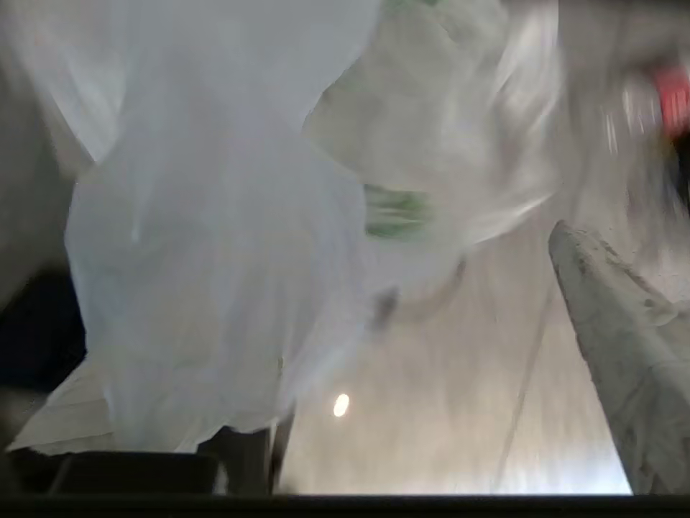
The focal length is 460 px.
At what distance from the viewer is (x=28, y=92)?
19.04 inches

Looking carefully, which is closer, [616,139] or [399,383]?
[616,139]

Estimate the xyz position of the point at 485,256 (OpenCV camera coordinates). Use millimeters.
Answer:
(178, -4, 582)

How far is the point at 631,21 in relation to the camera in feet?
1.578

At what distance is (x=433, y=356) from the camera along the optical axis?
63.7 cm

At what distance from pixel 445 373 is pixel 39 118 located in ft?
1.887

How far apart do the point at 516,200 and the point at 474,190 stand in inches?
2.19

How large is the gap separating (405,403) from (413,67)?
17.49 inches

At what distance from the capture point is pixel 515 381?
65.8cm

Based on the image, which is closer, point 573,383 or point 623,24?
point 623,24

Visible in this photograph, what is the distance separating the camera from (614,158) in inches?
20.51

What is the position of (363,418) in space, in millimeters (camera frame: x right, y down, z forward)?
(27, 229, 668)

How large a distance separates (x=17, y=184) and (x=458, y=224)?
0.495 m

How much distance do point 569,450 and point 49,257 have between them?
0.764m

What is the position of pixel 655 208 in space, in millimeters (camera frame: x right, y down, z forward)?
(370, -61, 538)

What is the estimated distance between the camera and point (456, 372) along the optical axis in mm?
648

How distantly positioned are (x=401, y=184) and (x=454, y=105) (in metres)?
0.101

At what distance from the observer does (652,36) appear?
48.6cm

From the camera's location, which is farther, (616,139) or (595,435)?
(595,435)

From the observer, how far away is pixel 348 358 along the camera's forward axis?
2.089 feet

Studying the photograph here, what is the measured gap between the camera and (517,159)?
53.0cm
